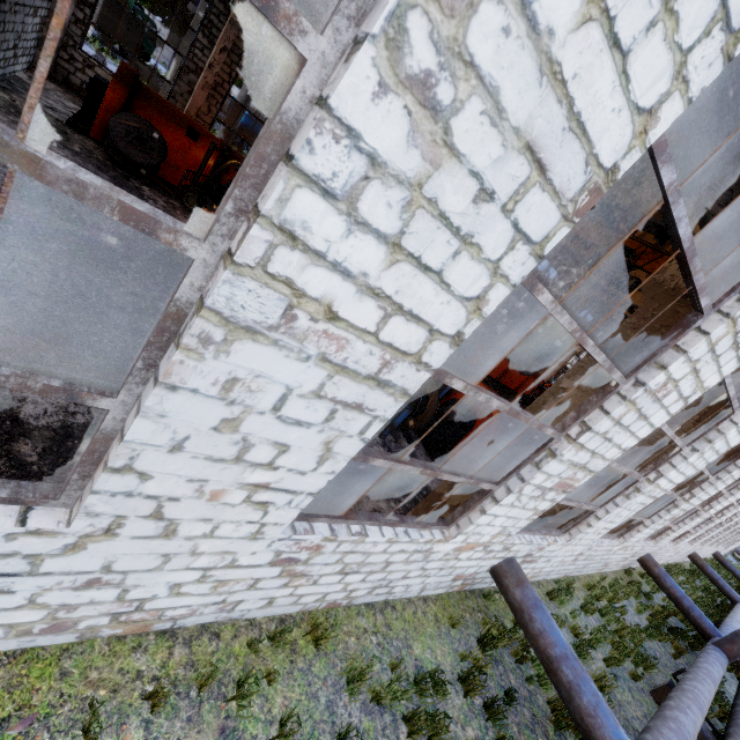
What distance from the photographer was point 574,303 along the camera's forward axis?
108 feet

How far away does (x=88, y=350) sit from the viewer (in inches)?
215

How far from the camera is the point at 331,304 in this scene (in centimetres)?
204

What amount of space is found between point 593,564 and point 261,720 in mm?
11591

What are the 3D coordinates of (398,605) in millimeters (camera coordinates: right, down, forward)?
(472, 3917, 6160)

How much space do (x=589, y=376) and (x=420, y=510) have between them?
141 inches

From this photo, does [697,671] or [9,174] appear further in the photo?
[697,671]

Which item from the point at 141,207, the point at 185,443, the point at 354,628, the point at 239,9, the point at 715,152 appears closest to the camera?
the point at 141,207

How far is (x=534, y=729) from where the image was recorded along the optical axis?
6.08 metres

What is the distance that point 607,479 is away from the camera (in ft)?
28.0

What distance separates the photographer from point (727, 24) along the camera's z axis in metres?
1.82

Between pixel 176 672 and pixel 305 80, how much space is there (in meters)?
5.00

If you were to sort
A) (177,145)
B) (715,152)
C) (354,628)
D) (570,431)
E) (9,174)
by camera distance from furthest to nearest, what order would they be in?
(177,145)
(9,174)
(354,628)
(570,431)
(715,152)

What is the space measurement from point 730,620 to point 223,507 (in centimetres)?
2286

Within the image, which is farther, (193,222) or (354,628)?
(193,222)

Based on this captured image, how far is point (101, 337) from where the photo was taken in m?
5.43

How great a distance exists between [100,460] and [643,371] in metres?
5.29

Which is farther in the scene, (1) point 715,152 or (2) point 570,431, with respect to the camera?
(2) point 570,431

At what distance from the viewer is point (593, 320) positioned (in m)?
35.6

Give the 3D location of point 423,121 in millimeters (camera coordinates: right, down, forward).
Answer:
(234, -1078, 1608)

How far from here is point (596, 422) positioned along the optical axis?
4477mm

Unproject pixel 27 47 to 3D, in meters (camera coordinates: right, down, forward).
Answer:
(-10.66, -10.01, 11.50)

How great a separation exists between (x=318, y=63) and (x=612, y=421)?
482cm
